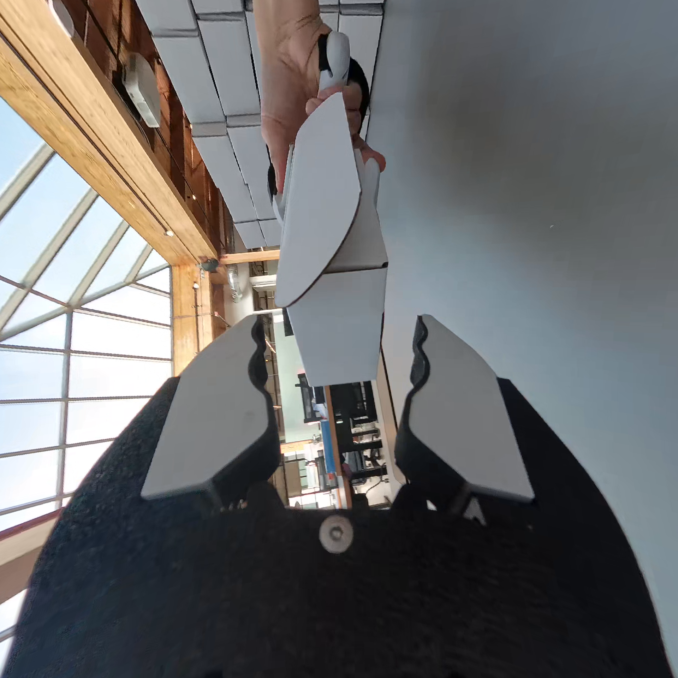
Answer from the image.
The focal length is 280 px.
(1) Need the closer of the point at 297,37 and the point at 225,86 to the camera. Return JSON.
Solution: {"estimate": "point at 297,37"}
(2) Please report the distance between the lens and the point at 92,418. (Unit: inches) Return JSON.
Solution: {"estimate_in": 196.7}
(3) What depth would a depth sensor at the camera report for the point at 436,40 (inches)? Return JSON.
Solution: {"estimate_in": 9.4}
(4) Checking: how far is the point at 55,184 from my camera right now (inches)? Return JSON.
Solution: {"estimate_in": 173.2}
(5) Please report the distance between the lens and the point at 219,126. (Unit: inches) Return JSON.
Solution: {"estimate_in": 16.9}
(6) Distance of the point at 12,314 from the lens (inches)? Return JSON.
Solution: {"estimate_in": 168.0}
